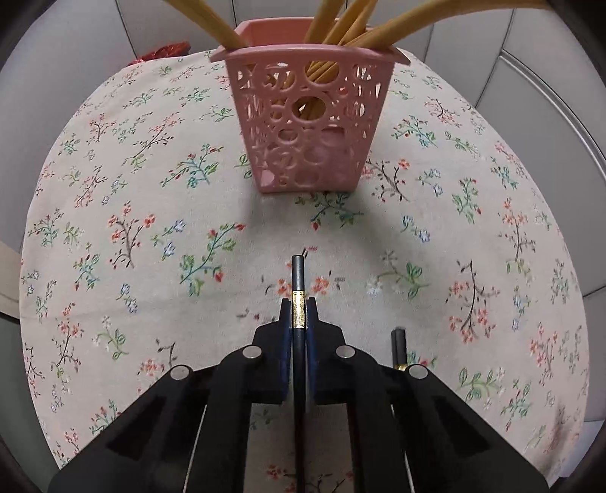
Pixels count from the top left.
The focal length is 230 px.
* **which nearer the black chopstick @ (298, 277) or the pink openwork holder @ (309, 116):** The pink openwork holder
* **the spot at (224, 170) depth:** 16.0 centimeters
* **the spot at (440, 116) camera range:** 19.0 centimeters
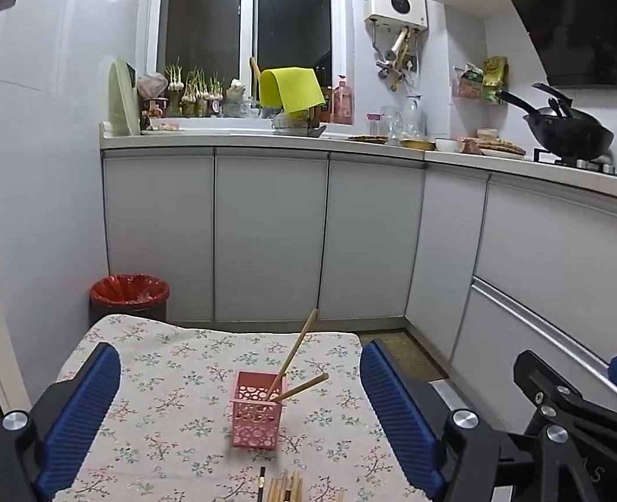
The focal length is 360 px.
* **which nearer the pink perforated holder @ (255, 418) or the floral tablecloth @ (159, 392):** The pink perforated holder
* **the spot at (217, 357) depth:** 68.5 centimeters
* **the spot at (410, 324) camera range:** 147.7 centimeters
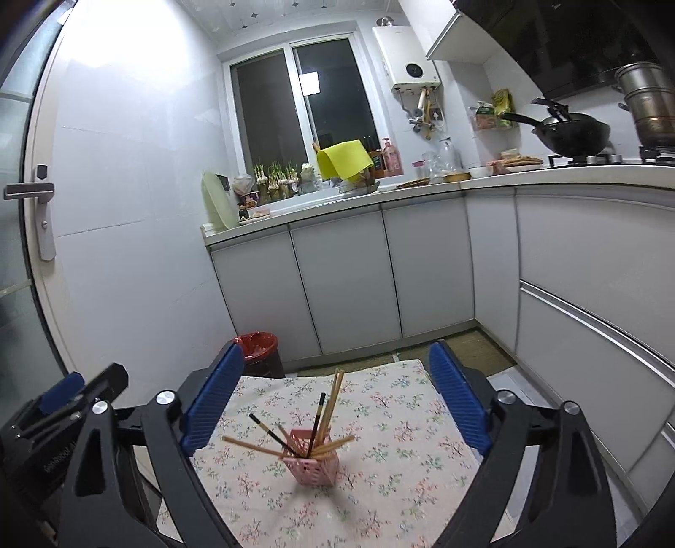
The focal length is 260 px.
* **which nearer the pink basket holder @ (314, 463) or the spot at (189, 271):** The pink basket holder @ (314, 463)
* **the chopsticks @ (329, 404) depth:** 37.2 centimeters
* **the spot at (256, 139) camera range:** 159.2 centimeters
